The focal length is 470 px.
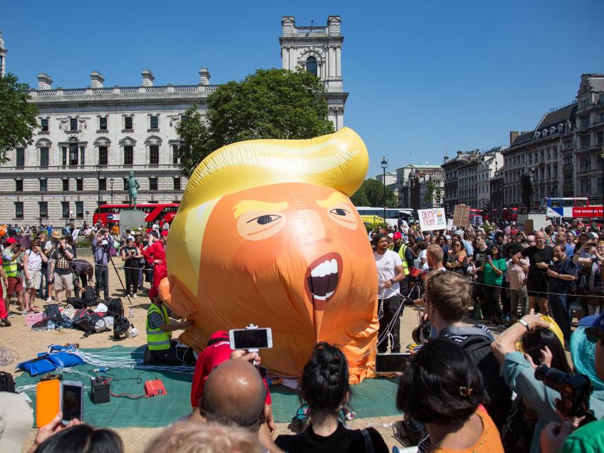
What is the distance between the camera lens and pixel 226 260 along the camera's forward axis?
563 cm

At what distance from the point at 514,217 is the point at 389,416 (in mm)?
56245

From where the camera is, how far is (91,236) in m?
19.7

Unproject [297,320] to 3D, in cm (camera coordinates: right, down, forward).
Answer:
(-6, 111, 550)

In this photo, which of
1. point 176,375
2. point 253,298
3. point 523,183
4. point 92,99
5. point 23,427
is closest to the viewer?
point 23,427

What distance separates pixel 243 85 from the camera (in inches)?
1405

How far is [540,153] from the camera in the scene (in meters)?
77.9

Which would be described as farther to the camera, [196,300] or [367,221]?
[367,221]

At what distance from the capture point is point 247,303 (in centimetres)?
558

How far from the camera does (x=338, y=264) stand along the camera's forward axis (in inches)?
213

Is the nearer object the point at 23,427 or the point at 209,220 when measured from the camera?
the point at 23,427

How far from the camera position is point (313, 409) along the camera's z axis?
265 cm

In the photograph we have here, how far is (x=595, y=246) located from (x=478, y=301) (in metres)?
3.07

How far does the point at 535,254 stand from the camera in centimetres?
958

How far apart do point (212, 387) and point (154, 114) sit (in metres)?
62.7

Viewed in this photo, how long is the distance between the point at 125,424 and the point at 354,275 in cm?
324

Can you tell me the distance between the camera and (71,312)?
38.0ft

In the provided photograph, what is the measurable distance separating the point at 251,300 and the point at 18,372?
4623 millimetres

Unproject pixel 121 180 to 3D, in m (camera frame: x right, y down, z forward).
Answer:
(-23.81, -6.06, 61.01)

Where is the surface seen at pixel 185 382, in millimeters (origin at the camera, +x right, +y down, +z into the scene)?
(-1731, 2310, 6889)

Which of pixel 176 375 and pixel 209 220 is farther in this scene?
pixel 176 375

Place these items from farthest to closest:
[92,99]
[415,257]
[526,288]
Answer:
[92,99]
[415,257]
[526,288]

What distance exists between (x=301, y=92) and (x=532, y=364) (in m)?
35.9
